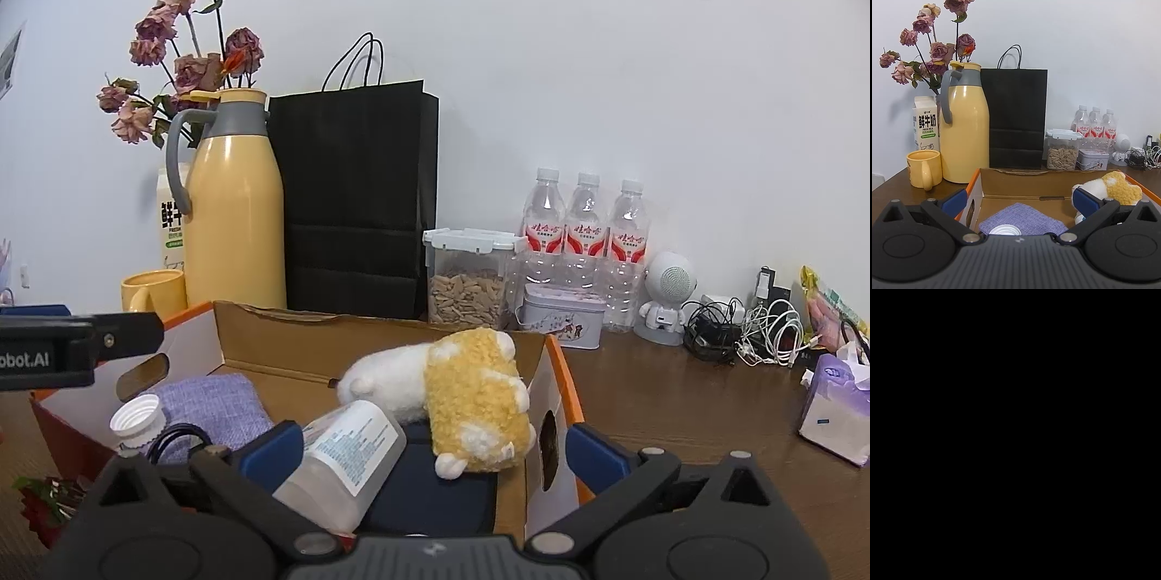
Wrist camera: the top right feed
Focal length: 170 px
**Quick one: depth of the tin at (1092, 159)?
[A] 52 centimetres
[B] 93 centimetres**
[A]

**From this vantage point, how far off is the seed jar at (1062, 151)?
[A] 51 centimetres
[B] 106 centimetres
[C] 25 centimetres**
[A]

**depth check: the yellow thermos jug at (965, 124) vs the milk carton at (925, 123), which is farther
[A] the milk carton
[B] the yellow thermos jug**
[A]

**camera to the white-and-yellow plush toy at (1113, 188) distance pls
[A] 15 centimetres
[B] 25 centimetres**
[B]

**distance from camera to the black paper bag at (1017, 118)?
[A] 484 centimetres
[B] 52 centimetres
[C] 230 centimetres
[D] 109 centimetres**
[B]

